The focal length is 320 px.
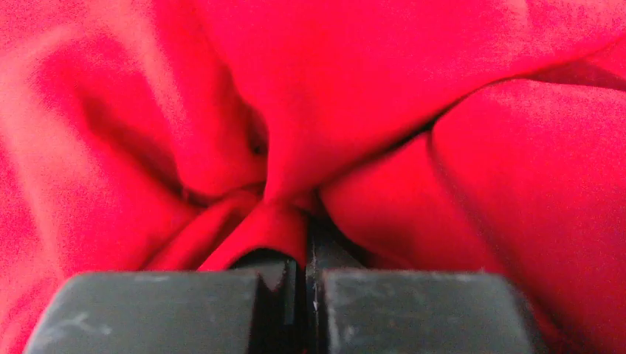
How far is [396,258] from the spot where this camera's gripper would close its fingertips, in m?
0.05

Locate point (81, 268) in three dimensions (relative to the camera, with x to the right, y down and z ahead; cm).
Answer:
(-7.5, 2.9, 10.4)

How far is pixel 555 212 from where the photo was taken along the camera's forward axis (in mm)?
76

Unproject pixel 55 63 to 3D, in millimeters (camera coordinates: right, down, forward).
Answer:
(-92, -43, 114)

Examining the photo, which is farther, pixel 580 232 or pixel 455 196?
pixel 455 196

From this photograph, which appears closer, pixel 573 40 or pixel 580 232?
pixel 580 232

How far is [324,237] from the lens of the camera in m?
0.11

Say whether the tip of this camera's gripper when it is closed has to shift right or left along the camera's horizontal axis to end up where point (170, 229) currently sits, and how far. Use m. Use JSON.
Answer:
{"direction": "left", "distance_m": 0.045}

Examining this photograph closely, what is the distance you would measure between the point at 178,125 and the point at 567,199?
114mm

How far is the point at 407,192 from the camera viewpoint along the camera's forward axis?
0.10 meters

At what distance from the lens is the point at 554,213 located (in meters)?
0.08

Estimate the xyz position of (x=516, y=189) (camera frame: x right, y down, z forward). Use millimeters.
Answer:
(54, 2, 82)

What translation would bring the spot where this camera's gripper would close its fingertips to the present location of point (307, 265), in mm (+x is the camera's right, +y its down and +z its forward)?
(3, 5, -61)

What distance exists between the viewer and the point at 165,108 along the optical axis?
0.360 feet

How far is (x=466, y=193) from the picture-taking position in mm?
92

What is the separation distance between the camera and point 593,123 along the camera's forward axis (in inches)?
3.08

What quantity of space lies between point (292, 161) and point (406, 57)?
4.8cm

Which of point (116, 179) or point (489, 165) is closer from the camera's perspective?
point (489, 165)

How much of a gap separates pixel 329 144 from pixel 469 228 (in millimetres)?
48

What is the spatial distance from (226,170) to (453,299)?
3.71 inches

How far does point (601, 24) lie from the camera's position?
10.0cm

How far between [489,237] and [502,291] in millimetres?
64

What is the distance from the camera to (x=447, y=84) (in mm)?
97

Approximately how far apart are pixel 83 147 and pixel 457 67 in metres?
0.13
